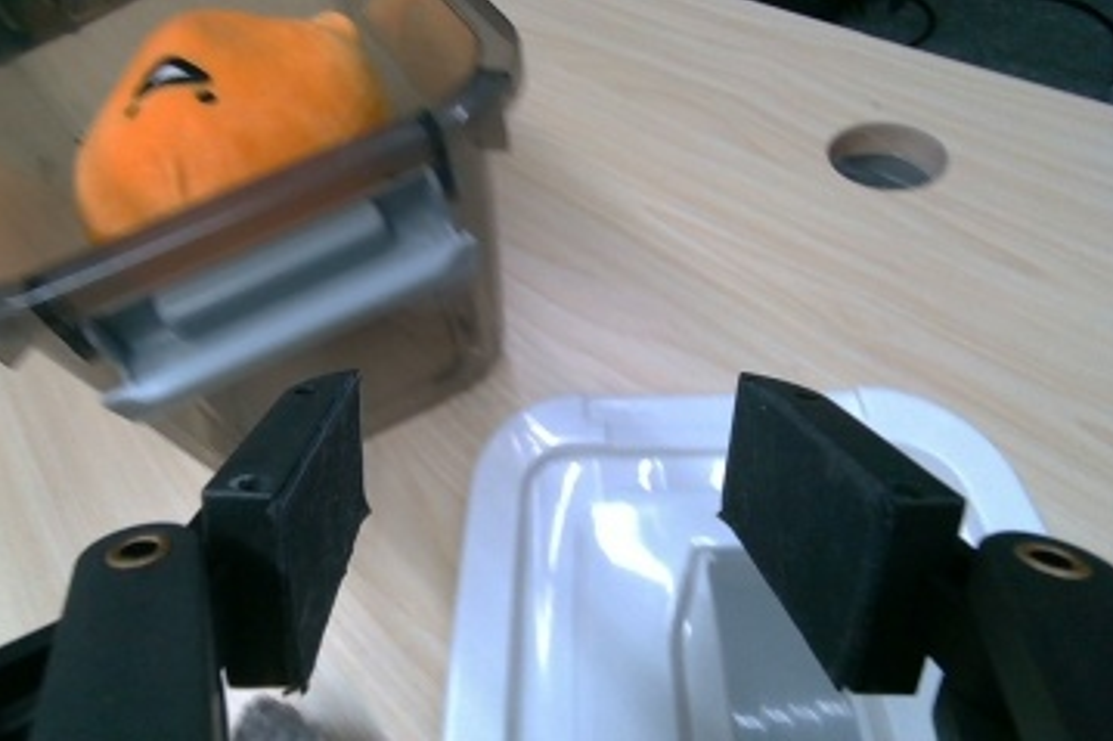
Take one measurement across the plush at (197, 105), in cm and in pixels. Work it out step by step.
Actual size ≈ 11.7 cm
Opposite edges: (79, 158), (354, 37)
Apparent size = √((354 - 79)² + (158 - 37)²) = 300 px
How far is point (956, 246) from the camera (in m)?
0.272
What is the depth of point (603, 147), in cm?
34.4
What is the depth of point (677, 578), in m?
0.211
